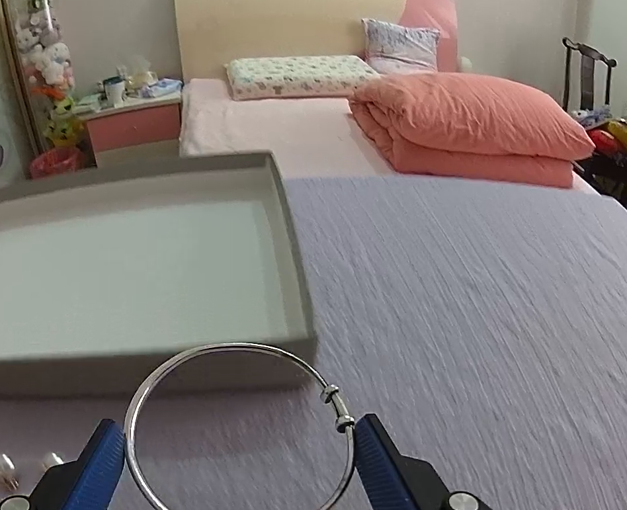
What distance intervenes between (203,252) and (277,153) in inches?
37.41

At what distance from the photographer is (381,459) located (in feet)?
0.29

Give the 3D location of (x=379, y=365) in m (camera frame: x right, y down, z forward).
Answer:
(0.034, 0.054, 0.198)

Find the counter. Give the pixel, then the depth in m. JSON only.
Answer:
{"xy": [506, 353], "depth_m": 0.209}

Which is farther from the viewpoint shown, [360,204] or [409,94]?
[409,94]

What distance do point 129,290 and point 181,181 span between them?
121 mm

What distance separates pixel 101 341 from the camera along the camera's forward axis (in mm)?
195

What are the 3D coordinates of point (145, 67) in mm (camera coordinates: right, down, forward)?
(-796, -986, 1796)

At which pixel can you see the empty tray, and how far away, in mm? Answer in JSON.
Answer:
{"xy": [301, 287], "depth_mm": 194}

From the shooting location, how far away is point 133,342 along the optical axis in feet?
0.64

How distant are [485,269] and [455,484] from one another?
16.2cm

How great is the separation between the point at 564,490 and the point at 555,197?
33.5 centimetres

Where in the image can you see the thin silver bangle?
[241, 442]

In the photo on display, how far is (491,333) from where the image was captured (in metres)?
0.22

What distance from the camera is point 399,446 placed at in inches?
6.35

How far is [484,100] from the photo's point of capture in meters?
1.04

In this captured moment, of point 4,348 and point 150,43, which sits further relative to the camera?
point 150,43

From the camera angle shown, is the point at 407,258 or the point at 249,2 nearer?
the point at 407,258

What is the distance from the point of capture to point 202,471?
0.14 meters

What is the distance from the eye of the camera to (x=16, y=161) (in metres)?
1.60
